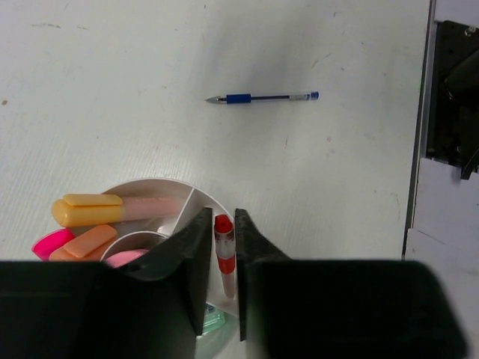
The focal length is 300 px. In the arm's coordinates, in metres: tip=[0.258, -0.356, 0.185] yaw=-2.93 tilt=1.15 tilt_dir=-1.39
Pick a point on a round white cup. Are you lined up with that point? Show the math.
Round white cup: pixel (206, 196)
Where the gripper would land if it went straight down: (223, 215)
Offset right in the picture ~ -0.010 m
Offset up in the picture ~ 0.027 m
Picture right, in the arm's axes = (cos(yaw), sin(yaw)) = (cos(-2.93), sin(-2.93)) = (-0.978, -0.210)
Picture up, in the arm's axes = (-sin(yaw), cos(yaw)) = (0.210, -0.978)
Move = offset right * picture right + offset up * picture up = -0.010 * (-0.978, -0.210) + 0.027 * (0.210, -0.978) = (0.015, -0.024) m
Goal = tip + move = (0.258, -0.356) + (0.015, -0.024) = (0.273, -0.380) m
Length of the move = sqrt(0.015**2 + (-0.024)**2) = 0.028 m
Lined up (within 0.02 m)? 0.028 >= 0.02, so no
